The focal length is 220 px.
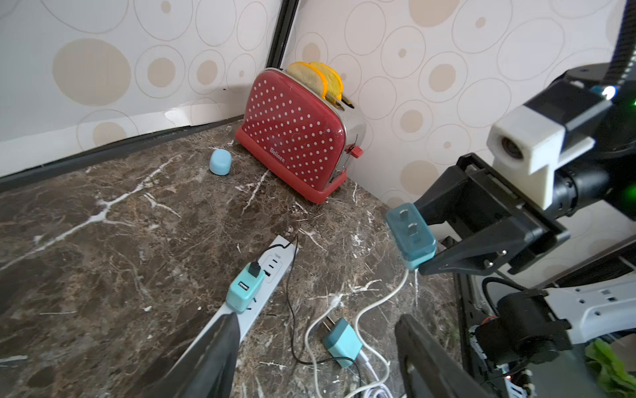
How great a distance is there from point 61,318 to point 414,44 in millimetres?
753

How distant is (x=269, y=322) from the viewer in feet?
1.036

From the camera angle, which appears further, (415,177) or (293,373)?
(415,177)

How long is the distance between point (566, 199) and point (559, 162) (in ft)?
0.311

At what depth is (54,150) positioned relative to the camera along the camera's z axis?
36.0 centimetres

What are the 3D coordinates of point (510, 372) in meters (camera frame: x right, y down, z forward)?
(0.362, 0.301, 0.410)

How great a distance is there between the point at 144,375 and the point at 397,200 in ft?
2.241

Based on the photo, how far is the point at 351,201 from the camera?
0.602 meters

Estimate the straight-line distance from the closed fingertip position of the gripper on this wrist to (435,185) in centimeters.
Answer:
18.2

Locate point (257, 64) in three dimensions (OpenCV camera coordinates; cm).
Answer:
(-17.1, -36.8, 65.5)

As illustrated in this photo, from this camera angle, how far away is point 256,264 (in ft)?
0.848

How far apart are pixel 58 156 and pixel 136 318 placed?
30.7 centimetres

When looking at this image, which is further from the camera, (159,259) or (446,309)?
(446,309)

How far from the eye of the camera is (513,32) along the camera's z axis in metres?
0.464

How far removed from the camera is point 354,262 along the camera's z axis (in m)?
0.459

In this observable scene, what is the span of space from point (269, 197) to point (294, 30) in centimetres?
47.2

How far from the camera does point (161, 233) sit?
0.336m

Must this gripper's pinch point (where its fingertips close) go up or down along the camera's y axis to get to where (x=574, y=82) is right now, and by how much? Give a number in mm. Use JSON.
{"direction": "up", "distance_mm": 117}

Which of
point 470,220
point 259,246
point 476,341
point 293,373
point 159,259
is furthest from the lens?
point 476,341

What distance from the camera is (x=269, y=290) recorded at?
31.5 cm

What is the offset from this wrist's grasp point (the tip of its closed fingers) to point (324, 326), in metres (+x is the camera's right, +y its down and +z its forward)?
(0.014, 0.135, 0.248)

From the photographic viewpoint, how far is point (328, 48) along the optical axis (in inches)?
24.32

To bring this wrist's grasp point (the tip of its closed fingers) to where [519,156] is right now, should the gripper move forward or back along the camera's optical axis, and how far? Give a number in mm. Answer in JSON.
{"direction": "forward", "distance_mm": 58}

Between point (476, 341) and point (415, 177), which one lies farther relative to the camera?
point (415, 177)

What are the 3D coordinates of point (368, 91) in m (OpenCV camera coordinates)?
(0.149, -0.281, 0.621)

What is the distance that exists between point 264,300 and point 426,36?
627 millimetres

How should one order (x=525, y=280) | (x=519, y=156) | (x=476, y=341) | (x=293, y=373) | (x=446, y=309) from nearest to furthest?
(x=519, y=156), (x=293, y=373), (x=476, y=341), (x=446, y=309), (x=525, y=280)
